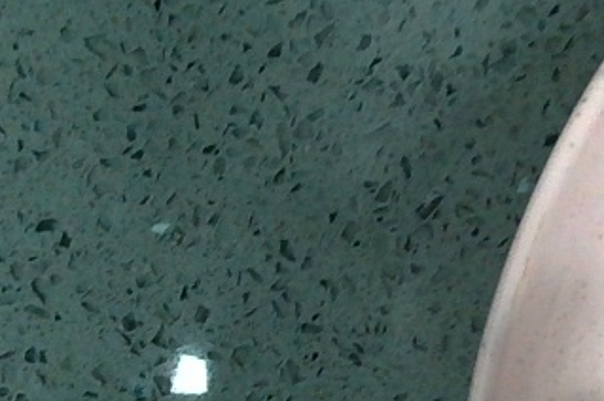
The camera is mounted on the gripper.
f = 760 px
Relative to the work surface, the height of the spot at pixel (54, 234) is 0.0 cm.
